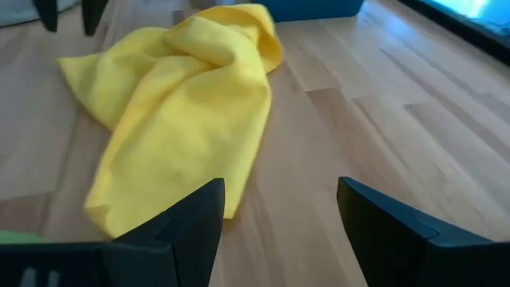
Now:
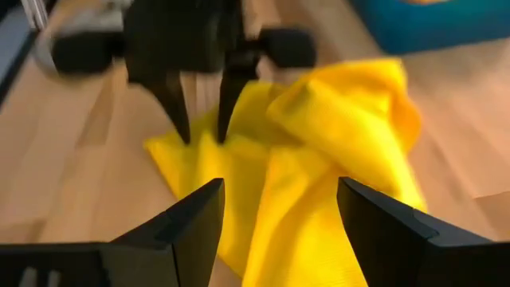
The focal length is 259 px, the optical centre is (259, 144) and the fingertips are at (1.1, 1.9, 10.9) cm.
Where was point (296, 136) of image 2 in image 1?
[183, 50]
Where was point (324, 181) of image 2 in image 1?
[198, 73]
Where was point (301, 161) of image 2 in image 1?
[182, 62]
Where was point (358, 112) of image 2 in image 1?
[233, 33]
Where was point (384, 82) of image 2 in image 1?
[255, 18]
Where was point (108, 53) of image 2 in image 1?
out of view
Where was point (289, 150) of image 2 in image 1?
[174, 57]
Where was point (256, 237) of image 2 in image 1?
[133, 106]
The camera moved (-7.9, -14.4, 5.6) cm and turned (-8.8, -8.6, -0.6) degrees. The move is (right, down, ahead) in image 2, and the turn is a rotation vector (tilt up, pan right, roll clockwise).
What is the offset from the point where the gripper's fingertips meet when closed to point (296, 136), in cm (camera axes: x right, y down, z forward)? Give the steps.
In image 1: (183, 50)
Lens distortion: small
Corrected for the turn = (183, 50) rotated by (8.8, 8.6, 0.6) degrees = (221, 5)
Parallax in y = 5 − 136 = -131 px
Pixels from centre = 5 − 144 = -139 px
Depth = (focal length × move down − pixels from centre × move ahead) ÷ parallax = (259 × (-14.4) − (-139) × 5.6) ÷ (-131) = (-3729.6 − (-778.4)) ÷ (-131) = -2951.2 ÷ (-131) = 22.5 cm
Right of the camera = (x − centre x) × depth ÷ focal length = (296 − 259) × 22.5 ÷ 259 = 3.2 cm
Down from the camera = (y − centre y) × depth ÷ focal length = (136 − 144) × 22.5 ÷ 259 = -0.7 cm
Offset = (right, down, depth) − fingertips = (3.2, -0.7, 22.5) − (1.1, 1.9, 10.9) = (2.1, -2.6, 11.6) cm
Between the fingers? no
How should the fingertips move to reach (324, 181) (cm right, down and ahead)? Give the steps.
In image 1: (198, 73)
Lens distortion: small
Corrected for the turn = (198, 73) rotated by (8.8, 8.6, 0.6) degrees = (237, 30)
Parallax in y = 30 − 181 = -151 px
Pixels from centre = 30 − 144 = -114 px
Depth = (focal length × move down − pixels from centre × move ahead) ÷ parallax = (259 × (-14.4) − (-114) × 5.6) ÷ (-151) = (-3729.6 − (-638.4)) ÷ (-151) = -3091.2 ÷ (-151) = 20.5 cm
Right of the camera = (x − centre x) × depth ÷ focal length = (324 − 259) × 20.5 ÷ 259 = 5.1 cm
Down from the camera = (y − centre y) × depth ÷ focal length = (181 − 144) × 20.5 ÷ 259 = 2.9 cm
Offset = (right, down, depth) − fingertips = (5.1, 2.9, 20.5) − (1.1, 1.9, 10.9) = (4.0, 1.0, 9.6) cm
Between the fingers? no
